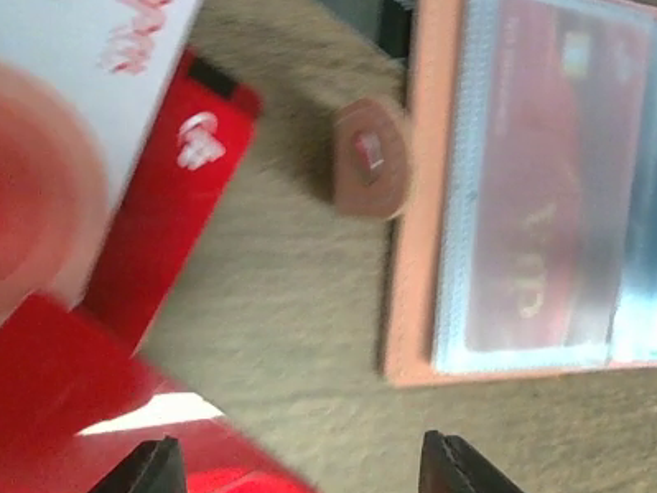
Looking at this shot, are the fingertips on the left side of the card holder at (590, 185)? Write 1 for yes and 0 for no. 1
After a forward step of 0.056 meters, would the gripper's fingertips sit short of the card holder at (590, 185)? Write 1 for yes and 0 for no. 1
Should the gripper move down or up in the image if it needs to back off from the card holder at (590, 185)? down
